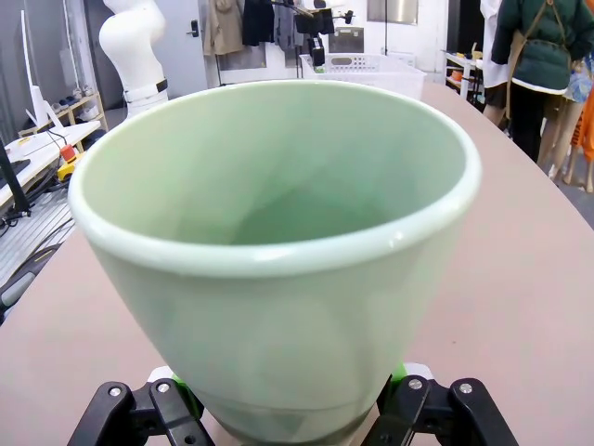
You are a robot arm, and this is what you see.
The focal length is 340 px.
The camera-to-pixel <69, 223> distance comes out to 60.3cm.
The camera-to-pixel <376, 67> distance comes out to 74.4cm.
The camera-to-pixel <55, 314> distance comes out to 22.9cm.
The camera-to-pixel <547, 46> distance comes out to 112.9cm.
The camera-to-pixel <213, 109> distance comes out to 10.1cm.
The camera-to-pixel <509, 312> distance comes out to 21.3cm.
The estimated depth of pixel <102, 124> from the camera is 294.1cm.
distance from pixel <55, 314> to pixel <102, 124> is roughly 350.1cm
